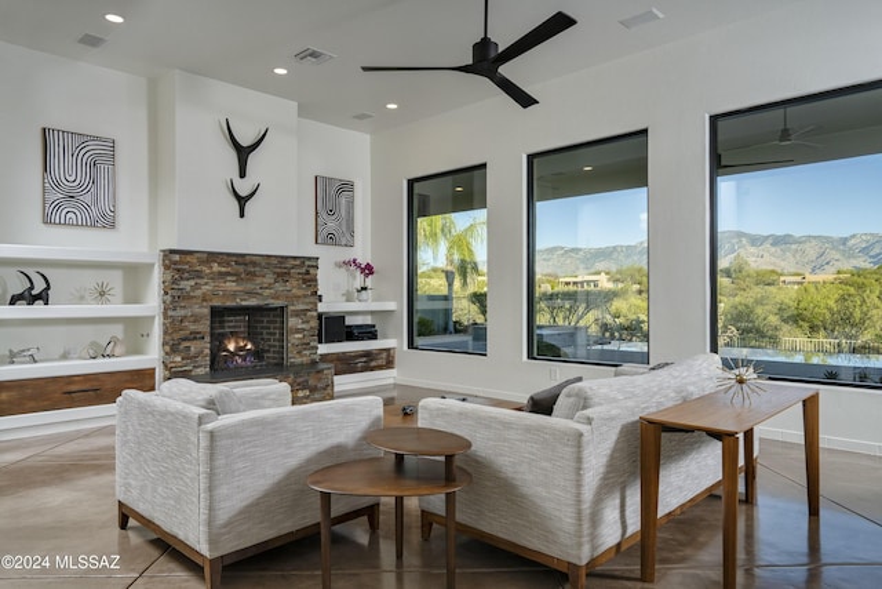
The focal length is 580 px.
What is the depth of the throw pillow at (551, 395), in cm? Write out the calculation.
Edge pixels: (526, 403), (582, 380)
Actual span: about 27.8 cm
Span in the image = sqrt((582 - 526)^2 + (403 - 380)^2) = 61 px
Distance = focal length * actual span / span in the image = 580 * 27.8 / 61 = 264.3 cm
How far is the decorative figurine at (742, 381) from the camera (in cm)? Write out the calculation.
Edge pixels: (740, 359), (740, 404)
Actual span: about 23.1 cm
Span in the image = 404 - 359 = 45 px
Distance = focal length * actual span / span in the image = 580 * 23.1 / 45 = 297.7 cm
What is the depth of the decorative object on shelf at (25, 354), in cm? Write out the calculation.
Edge pixels: (8, 354), (39, 352)
Actual span: about 26.8 cm
Span in the image = sqrt((39 - 8)^2 + (354 - 352)^2) = 31 px
Distance = focal length * actual span / span in the image = 580 * 26.8 / 31 = 501.4 cm
